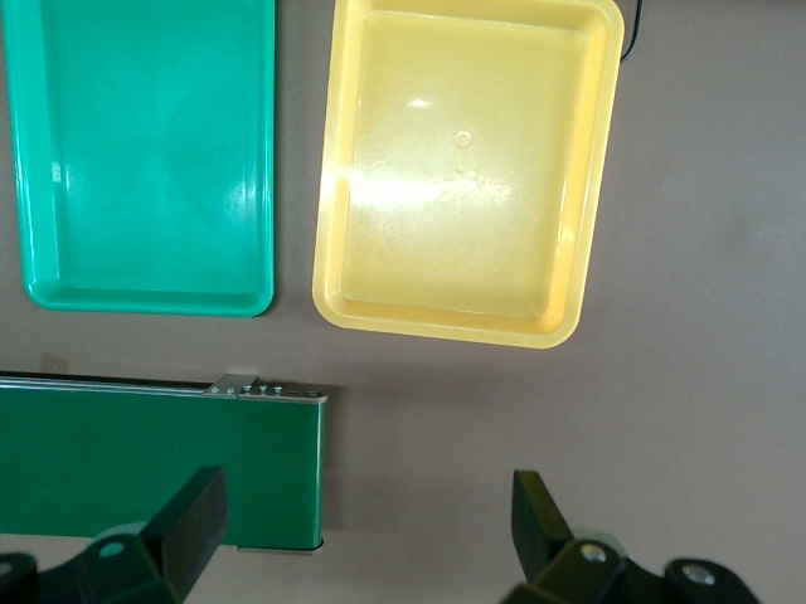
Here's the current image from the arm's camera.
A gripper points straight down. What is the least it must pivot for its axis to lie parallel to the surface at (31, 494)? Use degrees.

88

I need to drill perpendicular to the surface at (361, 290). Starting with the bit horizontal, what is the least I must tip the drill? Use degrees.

88

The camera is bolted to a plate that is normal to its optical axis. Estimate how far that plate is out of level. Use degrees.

8

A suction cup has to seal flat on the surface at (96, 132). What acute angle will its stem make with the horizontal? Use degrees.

90

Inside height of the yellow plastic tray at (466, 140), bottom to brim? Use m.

0.027

